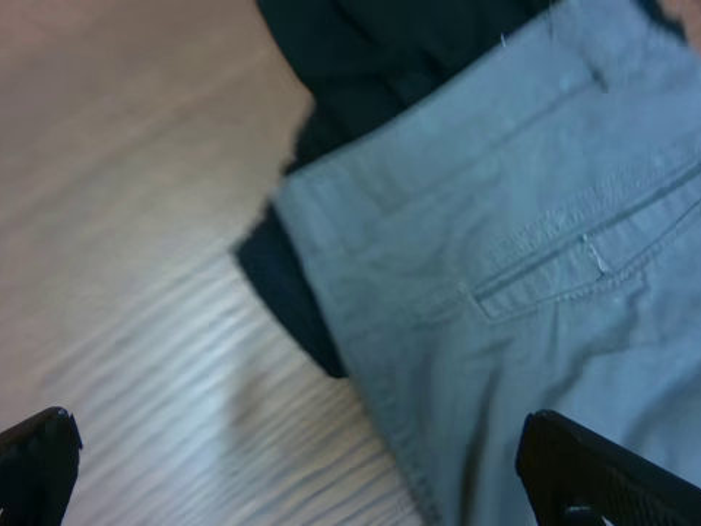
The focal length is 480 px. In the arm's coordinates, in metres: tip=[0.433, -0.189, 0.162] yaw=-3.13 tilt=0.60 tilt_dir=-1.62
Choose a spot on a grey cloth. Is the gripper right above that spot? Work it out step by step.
Grey cloth: at (530, 231)
Spot straight below the gripper: (287, 376)
Offset right in the image ≈ 0.123 m
Offset up in the image ≈ 0.075 m
Image right, in the arm's axes = (cos(yaw), sin(yaw)) = (cos(-3.13), sin(-3.13)) = (-1.000, -0.012)
Image up, in the arm's axes = (-sin(yaw), cos(yaw)) = (0.012, -1.000)
Move = offset right × image right + offset up × image up = 0.123 × (-1.000, -0.012) + 0.075 × (0.012, -1.000) = (-0.122, -0.076) m
Goal = tip + move = (0.433, -0.189) + (-0.122, -0.076) = (0.311, -0.265) m
Length of the move = √((-0.122)² + (-0.076)²) = 0.144 m
Lined up (within 0.02 m)? 0.144 ≥ 0.02, so no
